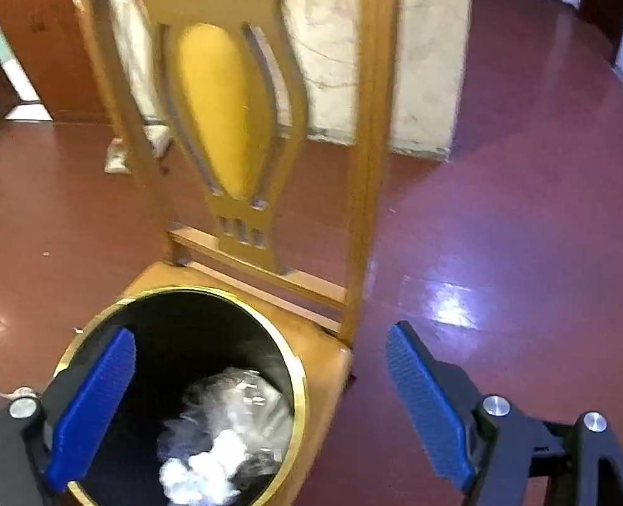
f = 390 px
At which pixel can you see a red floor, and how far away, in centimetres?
(538,220), 115.9 cm
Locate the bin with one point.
(189,314)
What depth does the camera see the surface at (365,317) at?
It's roughly 104.4 cm from the lens.
